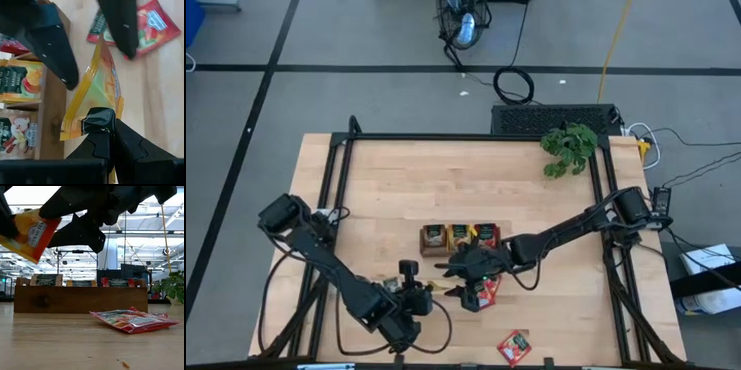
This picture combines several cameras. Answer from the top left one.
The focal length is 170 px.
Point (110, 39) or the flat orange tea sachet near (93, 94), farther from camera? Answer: Point (110, 39)
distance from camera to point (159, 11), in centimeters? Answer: 21.8 centimeters
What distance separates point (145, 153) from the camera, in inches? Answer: 2.4 inches
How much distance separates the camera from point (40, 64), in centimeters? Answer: 25.1 centimeters
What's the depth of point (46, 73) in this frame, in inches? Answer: 8.8 inches
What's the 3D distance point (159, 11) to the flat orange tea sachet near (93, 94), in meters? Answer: 0.186 meters
